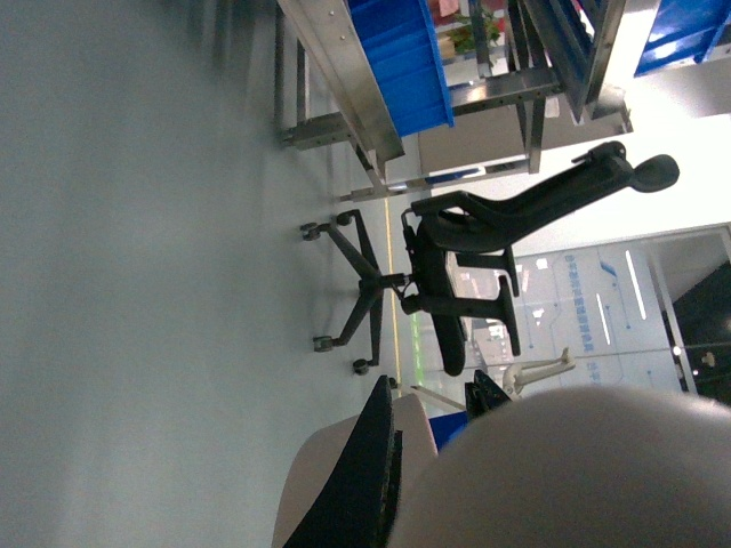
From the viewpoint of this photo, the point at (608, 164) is 140.6 cm away.
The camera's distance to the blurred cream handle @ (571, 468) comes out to 6.5 cm.
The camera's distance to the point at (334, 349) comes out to 168.7 cm.
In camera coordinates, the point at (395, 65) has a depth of 102.2 cm.
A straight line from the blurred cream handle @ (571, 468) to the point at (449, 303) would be 144.4 cm long.
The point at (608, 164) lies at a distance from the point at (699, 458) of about 154.9 cm.
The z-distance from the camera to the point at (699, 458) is 6.2 cm.
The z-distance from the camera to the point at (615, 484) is 6.2 cm.
